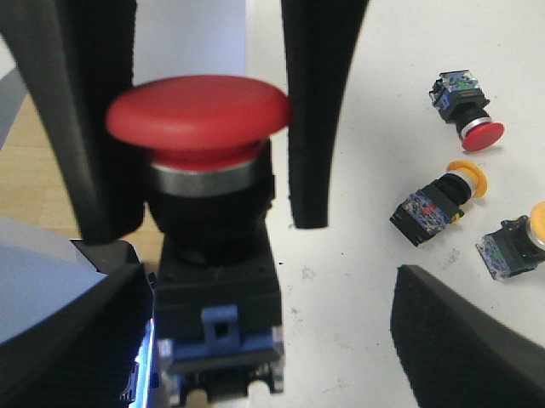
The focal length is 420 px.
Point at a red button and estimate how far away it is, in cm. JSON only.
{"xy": [483, 135], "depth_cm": 39.9}
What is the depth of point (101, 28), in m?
0.078
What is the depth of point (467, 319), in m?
0.085
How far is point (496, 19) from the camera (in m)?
0.497
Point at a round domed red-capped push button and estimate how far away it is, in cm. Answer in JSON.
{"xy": [199, 122], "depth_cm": 7.6}
